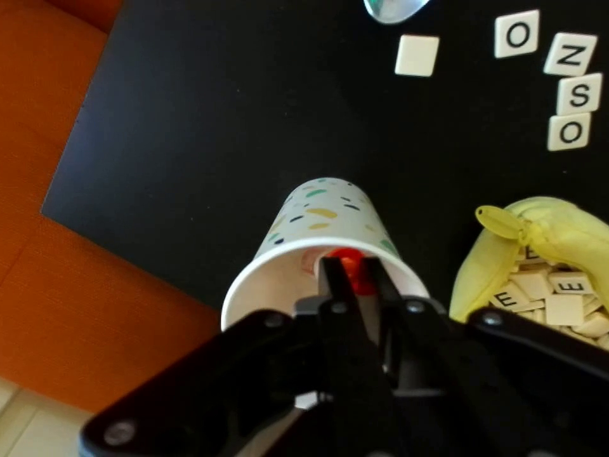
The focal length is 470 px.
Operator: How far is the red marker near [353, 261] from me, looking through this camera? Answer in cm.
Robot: Estimated at 17.0 cm.
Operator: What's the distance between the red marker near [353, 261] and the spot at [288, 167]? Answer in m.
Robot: roughly 0.118 m
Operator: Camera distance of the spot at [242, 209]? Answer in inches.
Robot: Estimated at 11.3 in.
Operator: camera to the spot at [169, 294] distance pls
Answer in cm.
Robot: The camera is 45.4 cm from the spot at [169, 294].
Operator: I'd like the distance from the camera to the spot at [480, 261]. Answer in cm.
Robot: Depth: 26.7 cm.
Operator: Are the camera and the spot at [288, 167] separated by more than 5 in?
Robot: yes
